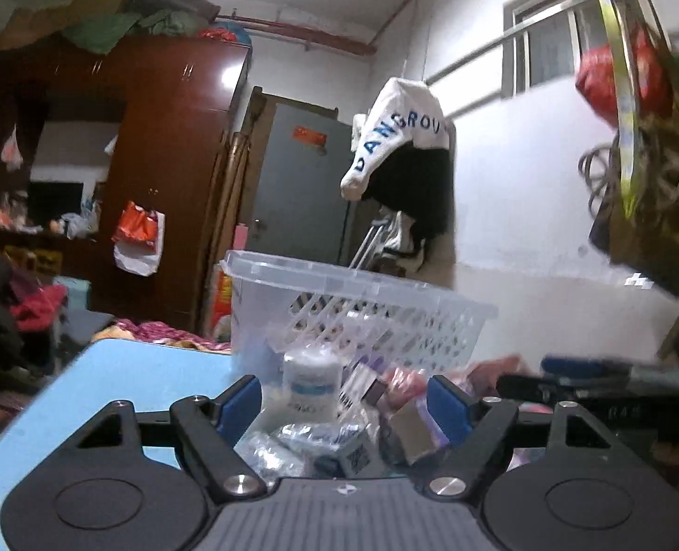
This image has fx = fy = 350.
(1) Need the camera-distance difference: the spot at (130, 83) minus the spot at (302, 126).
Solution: -0.7 m
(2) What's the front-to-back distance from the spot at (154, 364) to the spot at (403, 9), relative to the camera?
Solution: 1.9 m
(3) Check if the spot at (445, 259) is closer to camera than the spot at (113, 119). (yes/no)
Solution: yes
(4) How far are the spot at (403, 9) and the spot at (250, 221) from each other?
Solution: 2.2 m
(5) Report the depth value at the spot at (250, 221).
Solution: 2.6 m
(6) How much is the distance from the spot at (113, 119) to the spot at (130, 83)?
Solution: 0.5 m
